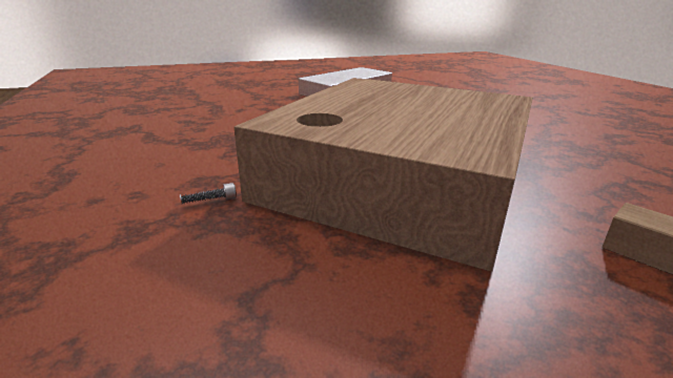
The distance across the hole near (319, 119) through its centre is 3.5cm.
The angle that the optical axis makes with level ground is 27°.
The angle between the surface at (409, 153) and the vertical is 89°.
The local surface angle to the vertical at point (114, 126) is 90°.
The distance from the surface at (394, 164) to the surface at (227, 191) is 13.7cm.
